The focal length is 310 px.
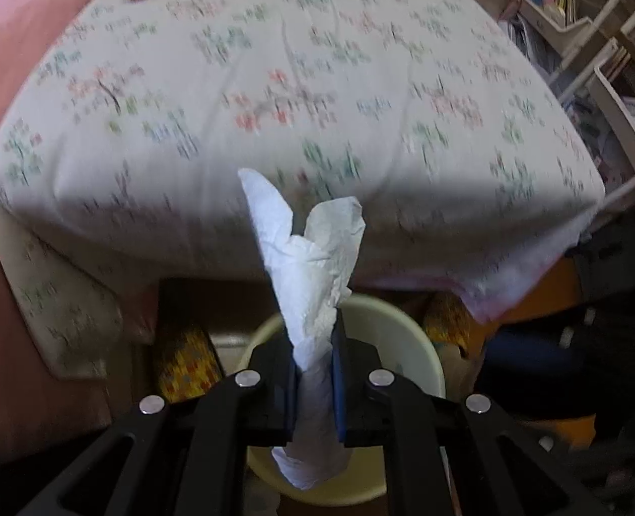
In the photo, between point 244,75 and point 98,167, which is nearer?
point 98,167

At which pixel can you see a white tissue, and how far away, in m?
(310, 289), 0.102 m

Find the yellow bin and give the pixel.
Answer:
(421, 354)

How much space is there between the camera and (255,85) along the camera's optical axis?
14.6 centimetres

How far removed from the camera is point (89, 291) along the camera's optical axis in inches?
8.03

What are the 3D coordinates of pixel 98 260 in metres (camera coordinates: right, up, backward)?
(-0.163, -0.003, -0.189)

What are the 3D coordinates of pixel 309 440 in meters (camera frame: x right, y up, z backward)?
(-0.003, -0.066, -0.099)

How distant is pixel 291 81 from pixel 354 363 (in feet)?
0.48

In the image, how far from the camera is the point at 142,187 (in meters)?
0.12

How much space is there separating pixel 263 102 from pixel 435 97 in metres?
0.12

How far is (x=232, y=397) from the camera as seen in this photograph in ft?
0.24

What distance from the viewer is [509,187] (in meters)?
0.17

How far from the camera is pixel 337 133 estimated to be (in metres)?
0.14

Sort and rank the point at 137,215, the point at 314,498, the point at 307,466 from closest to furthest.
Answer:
the point at 307,466 → the point at 137,215 → the point at 314,498

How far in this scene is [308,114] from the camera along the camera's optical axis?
145 mm

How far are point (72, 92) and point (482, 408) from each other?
23.9 cm

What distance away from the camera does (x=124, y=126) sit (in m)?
0.12

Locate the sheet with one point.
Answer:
(315, 72)

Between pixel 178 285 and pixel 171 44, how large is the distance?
40.6 cm

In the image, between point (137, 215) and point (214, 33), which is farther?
point (214, 33)
